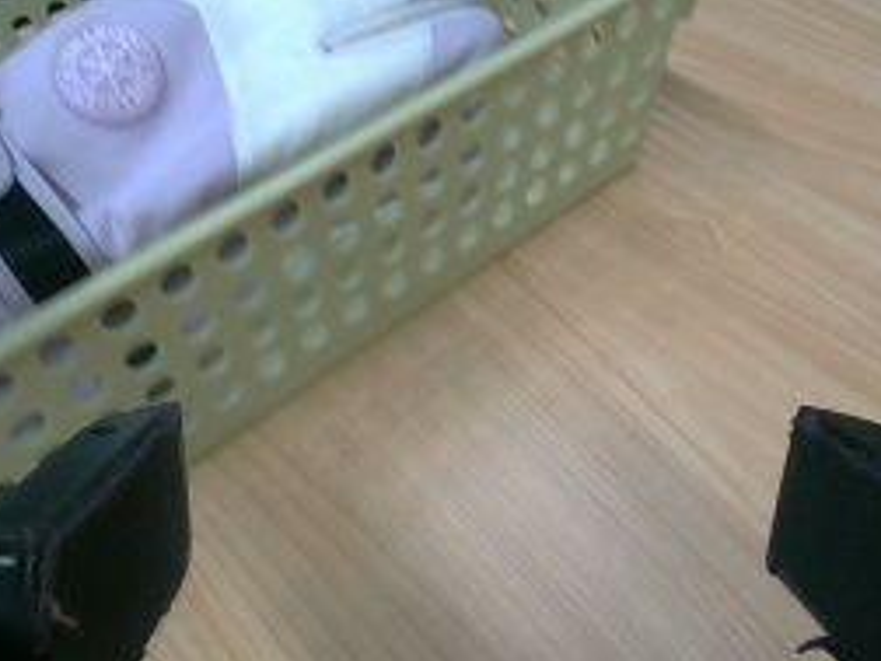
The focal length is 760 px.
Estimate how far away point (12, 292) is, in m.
0.190
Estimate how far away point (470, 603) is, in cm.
19.9
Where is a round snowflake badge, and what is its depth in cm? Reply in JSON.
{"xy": [110, 61], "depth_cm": 21.2}
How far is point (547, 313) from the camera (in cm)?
24.9
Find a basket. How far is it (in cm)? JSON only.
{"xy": [211, 323], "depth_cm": 18.6}
